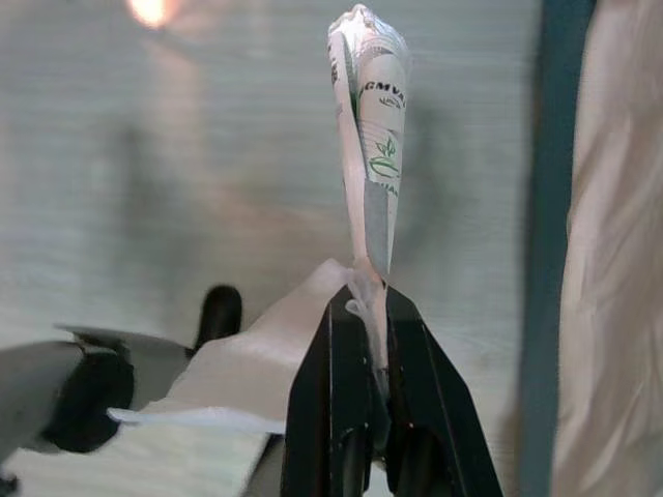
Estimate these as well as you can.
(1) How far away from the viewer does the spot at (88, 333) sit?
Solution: approx. 37.1 centimeters
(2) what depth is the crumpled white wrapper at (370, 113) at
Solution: approx. 13.9 centimeters
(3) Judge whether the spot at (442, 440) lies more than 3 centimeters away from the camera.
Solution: yes
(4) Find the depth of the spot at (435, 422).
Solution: approx. 6.8 centimeters
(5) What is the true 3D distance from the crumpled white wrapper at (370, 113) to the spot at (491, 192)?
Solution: approx. 50.5 centimeters
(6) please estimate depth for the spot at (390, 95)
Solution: approx. 14.8 centimeters
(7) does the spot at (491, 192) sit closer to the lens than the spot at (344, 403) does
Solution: no
